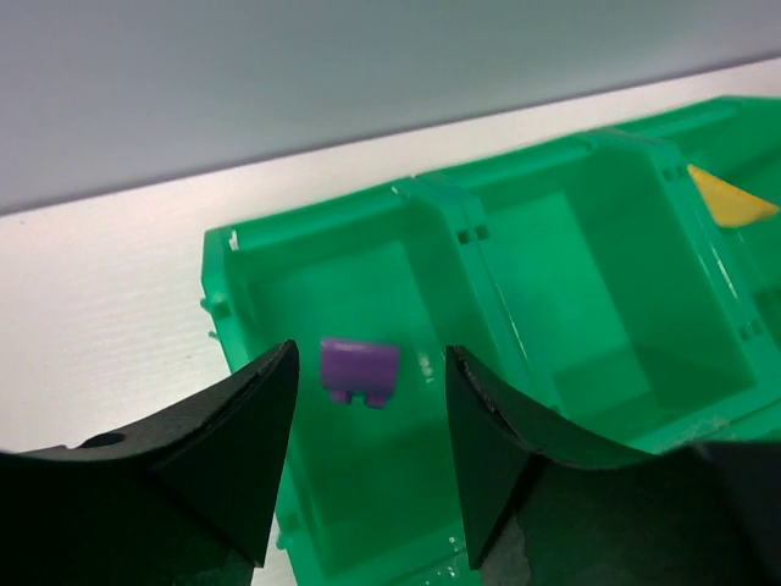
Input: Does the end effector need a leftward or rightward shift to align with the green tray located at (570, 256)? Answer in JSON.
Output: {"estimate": "right"}
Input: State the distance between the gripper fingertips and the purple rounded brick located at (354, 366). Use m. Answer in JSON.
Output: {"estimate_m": 0.091}
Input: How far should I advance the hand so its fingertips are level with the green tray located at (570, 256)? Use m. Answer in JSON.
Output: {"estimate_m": 0.141}
